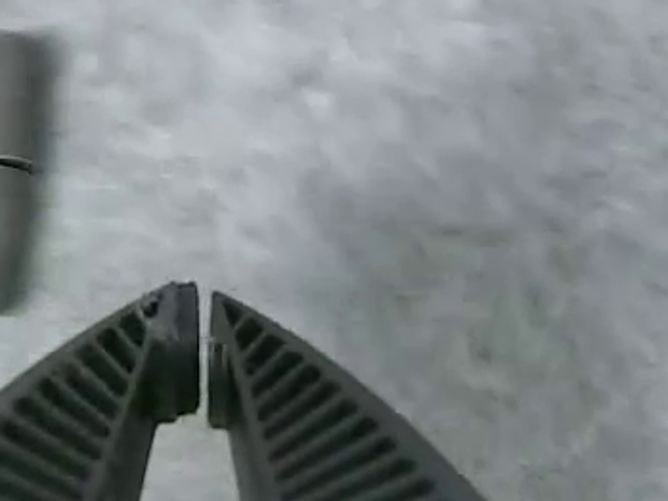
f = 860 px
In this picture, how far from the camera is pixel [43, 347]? 20.9 cm
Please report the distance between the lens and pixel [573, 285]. 22.1 cm
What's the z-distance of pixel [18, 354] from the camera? 20.8 cm
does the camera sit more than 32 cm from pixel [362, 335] No
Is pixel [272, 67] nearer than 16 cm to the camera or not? No
